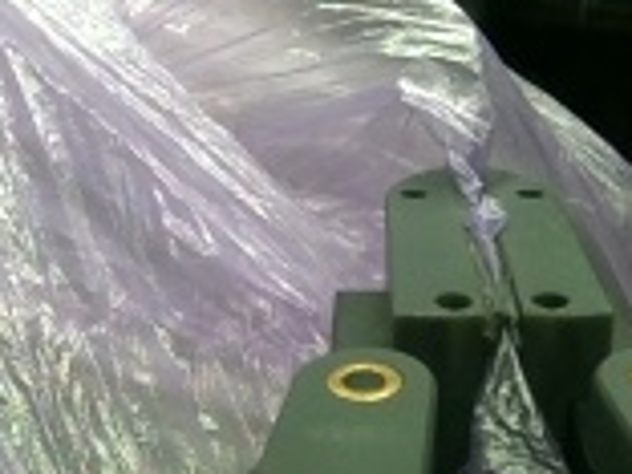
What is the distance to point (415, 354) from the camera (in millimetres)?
85

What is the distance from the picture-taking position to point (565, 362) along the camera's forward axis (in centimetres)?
8.4

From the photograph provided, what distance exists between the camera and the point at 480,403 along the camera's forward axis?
0.084 meters

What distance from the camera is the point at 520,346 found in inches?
3.36

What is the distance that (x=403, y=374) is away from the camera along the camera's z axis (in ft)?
0.249

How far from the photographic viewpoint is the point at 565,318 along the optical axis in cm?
8.4

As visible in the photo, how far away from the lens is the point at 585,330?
0.275 ft

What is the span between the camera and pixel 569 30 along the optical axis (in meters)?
1.383

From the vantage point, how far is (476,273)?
0.092 m
